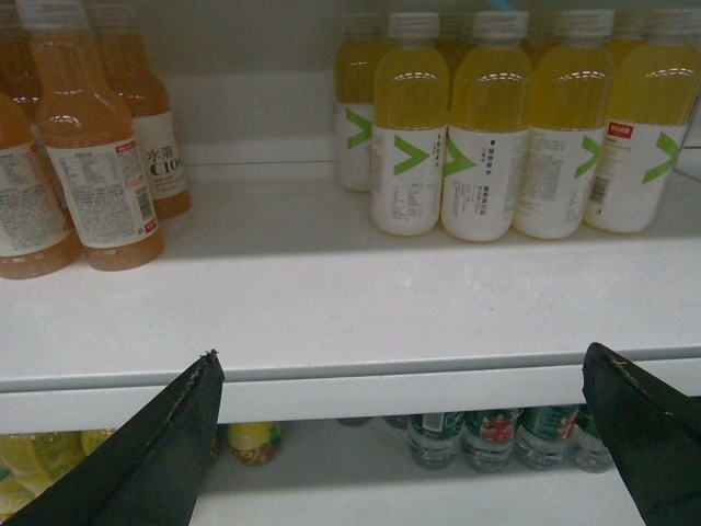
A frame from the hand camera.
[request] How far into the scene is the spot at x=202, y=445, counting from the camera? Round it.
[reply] The spot at x=202, y=445 sits about 3 inches away.
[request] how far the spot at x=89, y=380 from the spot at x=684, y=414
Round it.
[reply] approx 12 inches
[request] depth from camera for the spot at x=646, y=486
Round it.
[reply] Somewhere near 3 inches.
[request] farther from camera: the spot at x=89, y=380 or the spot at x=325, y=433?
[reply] The spot at x=325, y=433 is farther.
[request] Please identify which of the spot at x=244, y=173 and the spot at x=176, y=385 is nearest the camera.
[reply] The spot at x=176, y=385 is closer to the camera.
